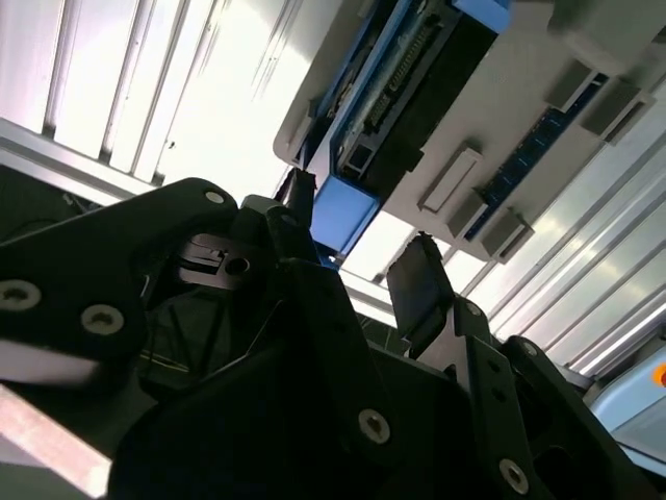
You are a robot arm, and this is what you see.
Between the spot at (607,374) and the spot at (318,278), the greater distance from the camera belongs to the spot at (607,374).
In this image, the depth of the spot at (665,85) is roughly 283 mm.
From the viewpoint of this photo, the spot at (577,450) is 90 mm away.
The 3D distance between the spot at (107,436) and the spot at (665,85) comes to 374 mm.
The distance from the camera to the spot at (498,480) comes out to 65 mm.
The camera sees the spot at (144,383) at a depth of 67 mm.
